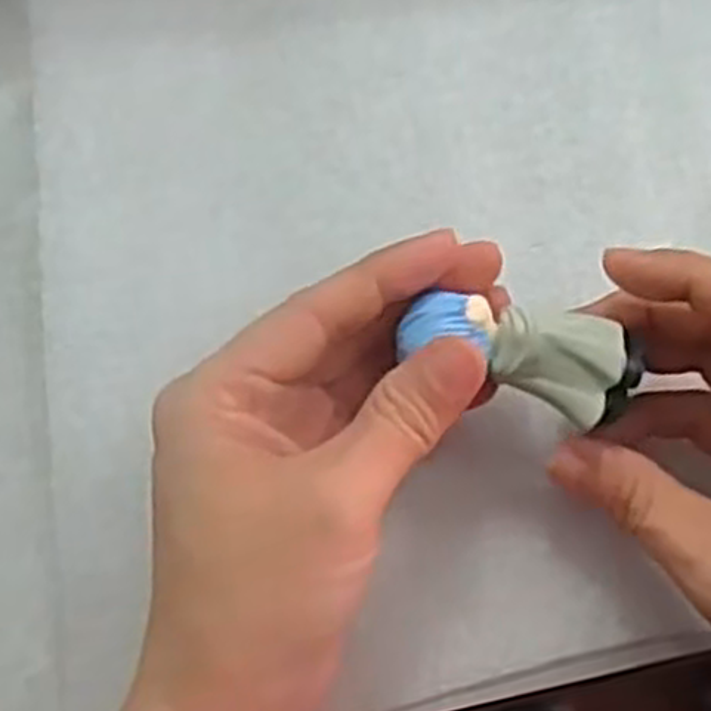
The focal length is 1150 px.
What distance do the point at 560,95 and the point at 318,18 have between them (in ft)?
0.277

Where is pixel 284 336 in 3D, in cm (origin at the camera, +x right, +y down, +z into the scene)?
(-1.7, -0.5, 28.4)

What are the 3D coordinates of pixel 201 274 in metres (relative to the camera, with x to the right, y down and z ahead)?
(-0.045, -0.025, 0.350)

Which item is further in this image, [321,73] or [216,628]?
[321,73]

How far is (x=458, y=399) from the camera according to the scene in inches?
10.92

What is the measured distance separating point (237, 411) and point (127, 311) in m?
0.080

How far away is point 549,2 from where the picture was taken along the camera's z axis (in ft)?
1.230

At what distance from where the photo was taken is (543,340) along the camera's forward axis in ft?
0.964

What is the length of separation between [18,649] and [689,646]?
0.590ft

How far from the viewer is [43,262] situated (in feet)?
1.144

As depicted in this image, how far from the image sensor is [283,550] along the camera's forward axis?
0.261 m

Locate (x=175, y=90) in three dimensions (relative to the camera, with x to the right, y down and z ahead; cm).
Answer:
(-5.7, -8.5, 37.0)

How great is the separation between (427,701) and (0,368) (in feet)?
0.508

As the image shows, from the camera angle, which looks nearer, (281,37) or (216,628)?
(216,628)

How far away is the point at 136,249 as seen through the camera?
35.2cm

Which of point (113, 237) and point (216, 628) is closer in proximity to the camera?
point (216, 628)

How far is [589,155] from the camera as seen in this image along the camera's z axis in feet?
1.168

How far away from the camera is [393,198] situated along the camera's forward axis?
355 mm

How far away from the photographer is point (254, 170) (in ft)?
1.181

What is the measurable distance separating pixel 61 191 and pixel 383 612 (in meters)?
0.157

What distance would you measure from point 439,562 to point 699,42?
18.9cm
